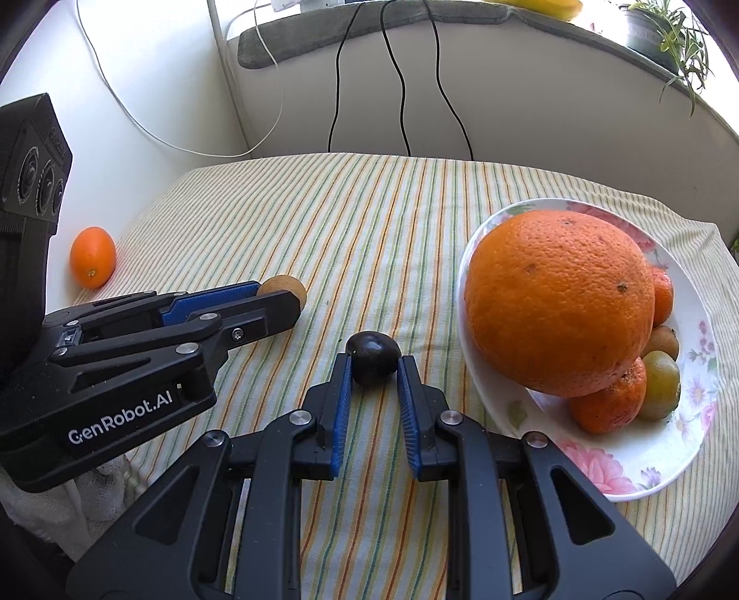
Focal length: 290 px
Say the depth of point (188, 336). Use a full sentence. The distance from the camera to point (188, 336) is 7.4 cm.
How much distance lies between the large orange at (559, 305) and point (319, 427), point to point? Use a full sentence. The 3D distance between the large orange at (559, 305) and point (319, 427) comes to 7.3 cm.
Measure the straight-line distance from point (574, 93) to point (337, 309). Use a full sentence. As the crow flies, point (574, 93) to point (337, 309) is 43.1 cm.
